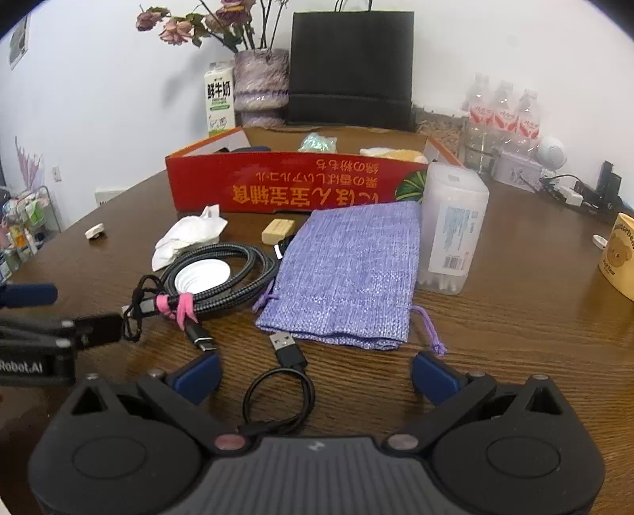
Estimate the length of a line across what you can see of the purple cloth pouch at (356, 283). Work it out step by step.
Physical size ≈ 9.7 cm
Edge pixels: (265, 292), (414, 278)
Size in pixels = √((414 - 265)² + (292 - 278)²) = 150 px
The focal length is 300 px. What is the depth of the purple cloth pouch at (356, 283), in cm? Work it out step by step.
Distance from the camera = focal length × physical size / size in pixels = 300 × 9.7 / 150 = 19.4 cm
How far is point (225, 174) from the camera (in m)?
0.288
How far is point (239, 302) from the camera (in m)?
0.180
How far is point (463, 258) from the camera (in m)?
0.187
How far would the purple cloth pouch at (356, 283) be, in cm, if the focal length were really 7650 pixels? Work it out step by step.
Distance from the camera = focal length × physical size / size in pixels = 7650 × 9.7 / 150 = 494.7 cm
